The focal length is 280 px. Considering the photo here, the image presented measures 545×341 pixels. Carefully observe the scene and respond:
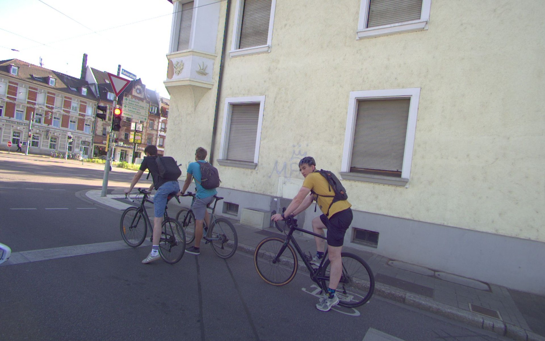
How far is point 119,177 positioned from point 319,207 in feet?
66.4

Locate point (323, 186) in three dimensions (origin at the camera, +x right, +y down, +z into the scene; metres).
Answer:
(0.64, 0.11, 3.64)

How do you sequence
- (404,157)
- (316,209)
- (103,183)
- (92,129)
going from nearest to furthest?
(316,209) < (404,157) < (103,183) < (92,129)

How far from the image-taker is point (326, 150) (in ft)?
23.2

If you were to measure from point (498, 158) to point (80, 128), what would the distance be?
6270 centimetres

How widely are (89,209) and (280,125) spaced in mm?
5744

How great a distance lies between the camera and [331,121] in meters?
7.05

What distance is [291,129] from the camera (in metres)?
7.62

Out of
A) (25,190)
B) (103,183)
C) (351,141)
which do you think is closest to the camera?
(351,141)

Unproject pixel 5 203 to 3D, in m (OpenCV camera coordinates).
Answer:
(-6.69, 0.62, 6.98)

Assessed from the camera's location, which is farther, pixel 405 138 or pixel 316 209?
pixel 405 138

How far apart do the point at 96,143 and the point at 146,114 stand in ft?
171

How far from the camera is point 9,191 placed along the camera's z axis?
8.74 metres

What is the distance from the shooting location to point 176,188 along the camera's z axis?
4440 mm

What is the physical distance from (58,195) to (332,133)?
900cm

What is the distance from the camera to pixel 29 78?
46160 mm

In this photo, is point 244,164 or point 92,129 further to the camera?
point 92,129

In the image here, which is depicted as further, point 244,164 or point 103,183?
point 103,183

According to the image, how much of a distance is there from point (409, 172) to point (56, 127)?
60.5 metres

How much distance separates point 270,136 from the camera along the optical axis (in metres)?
7.96

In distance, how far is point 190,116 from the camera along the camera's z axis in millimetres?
9770

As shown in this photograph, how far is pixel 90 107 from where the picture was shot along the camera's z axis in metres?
53.9

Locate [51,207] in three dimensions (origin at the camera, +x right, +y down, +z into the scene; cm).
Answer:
(-583, 74, 734)
